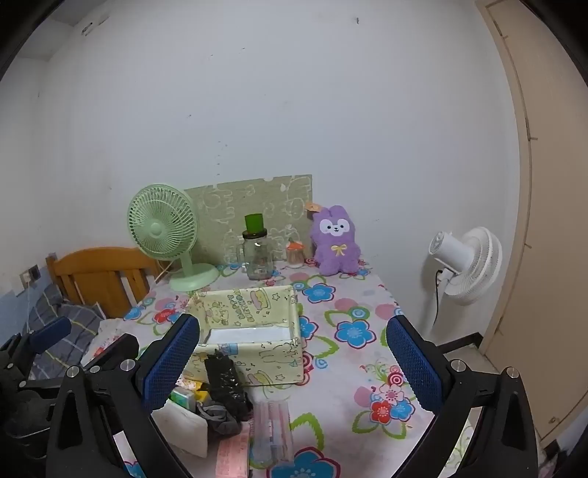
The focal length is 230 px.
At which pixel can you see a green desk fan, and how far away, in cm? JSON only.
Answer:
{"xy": [164, 228], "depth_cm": 51.0}

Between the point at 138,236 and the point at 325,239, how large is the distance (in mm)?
539

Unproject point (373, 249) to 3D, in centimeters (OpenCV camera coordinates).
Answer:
(29.8, -0.9, 79.2)

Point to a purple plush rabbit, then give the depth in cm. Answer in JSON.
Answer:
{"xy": [336, 241], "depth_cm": 64.5}

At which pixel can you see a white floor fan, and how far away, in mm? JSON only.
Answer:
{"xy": [467, 264], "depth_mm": 597}

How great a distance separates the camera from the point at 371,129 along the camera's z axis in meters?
0.65

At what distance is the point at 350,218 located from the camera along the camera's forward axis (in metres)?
0.75

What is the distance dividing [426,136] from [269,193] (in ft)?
2.03

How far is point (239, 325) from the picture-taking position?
0.43 meters

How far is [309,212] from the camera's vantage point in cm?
74.3

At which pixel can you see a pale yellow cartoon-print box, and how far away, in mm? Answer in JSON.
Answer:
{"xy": [283, 367], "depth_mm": 294}

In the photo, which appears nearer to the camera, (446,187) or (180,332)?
(180,332)

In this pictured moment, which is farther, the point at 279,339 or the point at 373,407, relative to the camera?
the point at 279,339

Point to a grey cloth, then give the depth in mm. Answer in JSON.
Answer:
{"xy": [217, 416], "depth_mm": 223}

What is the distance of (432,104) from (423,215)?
445 mm

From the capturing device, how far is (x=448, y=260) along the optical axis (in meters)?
0.63

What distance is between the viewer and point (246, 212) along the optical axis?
73.8 cm

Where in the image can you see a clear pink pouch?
(274, 427)

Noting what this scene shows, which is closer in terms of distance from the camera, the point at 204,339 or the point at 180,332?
the point at 180,332

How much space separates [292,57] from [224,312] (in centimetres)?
78.7

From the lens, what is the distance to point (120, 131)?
593 mm

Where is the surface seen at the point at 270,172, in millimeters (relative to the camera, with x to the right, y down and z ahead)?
(-71, -256, 695)

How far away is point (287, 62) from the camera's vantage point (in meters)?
0.55
